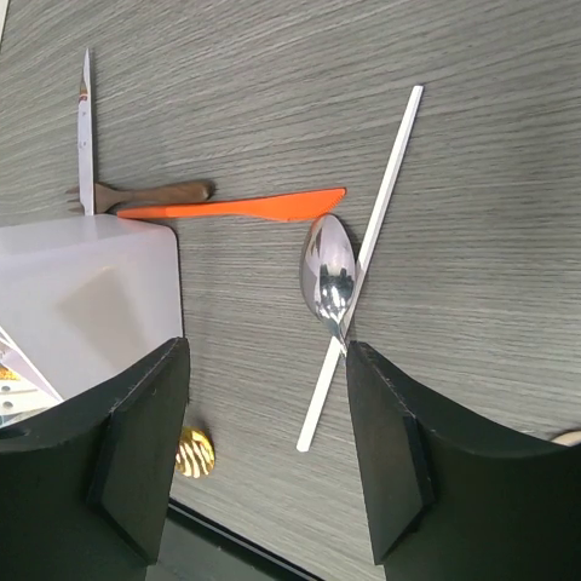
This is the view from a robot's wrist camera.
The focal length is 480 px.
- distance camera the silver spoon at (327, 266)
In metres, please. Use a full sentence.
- The distance between the lens and the silver spoon at (327, 266) is 0.238 metres.
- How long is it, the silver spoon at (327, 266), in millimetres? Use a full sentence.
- Tip to tip, the silver spoon at (327, 266) measures about 57 millimetres.
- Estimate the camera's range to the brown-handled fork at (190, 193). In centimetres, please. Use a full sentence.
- The camera sees the brown-handled fork at (190, 193) at a depth of 28.8 centimetres.
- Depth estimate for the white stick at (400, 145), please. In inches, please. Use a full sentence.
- The z-distance from the camera to the white stick at (400, 145) is 8.0 inches.
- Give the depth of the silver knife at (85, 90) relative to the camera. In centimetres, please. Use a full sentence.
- From the viewpoint of this photo, the silver knife at (85, 90) is 33.5 centimetres away.
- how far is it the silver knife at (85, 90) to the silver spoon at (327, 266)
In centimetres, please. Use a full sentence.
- The 3D distance between the silver knife at (85, 90) and the silver spoon at (327, 266) comes to 22.9 centimetres.
